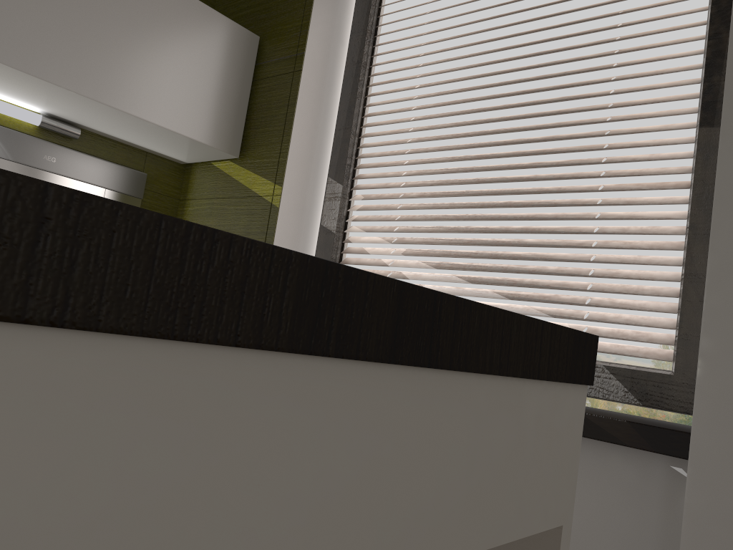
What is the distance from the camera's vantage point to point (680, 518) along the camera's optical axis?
3.77 ft

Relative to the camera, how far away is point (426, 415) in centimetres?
44

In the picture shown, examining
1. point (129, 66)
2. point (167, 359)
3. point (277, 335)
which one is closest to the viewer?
point (167, 359)

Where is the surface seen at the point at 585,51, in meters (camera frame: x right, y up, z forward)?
(3.97, 4.06, 11.51)

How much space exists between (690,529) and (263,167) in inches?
61.2

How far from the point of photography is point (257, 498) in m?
0.33

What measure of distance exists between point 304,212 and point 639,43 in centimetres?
1173

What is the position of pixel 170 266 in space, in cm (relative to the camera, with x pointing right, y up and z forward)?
(-9, 0, 28)

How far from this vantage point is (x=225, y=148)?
6.89ft

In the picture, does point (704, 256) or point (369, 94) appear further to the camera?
point (369, 94)

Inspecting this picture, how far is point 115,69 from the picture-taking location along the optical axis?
180 cm

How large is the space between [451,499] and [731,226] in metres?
0.86

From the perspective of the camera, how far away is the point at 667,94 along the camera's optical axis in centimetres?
1178

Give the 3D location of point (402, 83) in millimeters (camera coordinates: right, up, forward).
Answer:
(616, 3264, 10822)

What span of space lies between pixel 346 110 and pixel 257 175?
0.36 metres

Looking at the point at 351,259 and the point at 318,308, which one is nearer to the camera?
the point at 318,308

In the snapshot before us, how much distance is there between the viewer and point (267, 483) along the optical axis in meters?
0.33

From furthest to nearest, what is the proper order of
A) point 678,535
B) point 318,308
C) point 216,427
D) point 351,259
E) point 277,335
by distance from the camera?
1. point 351,259
2. point 678,535
3. point 318,308
4. point 277,335
5. point 216,427

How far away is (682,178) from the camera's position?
11705 millimetres

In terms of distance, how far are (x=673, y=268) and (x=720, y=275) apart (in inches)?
456

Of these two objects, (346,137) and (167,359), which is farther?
(346,137)

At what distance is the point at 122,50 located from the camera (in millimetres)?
1809

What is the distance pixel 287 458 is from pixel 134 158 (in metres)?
2.08
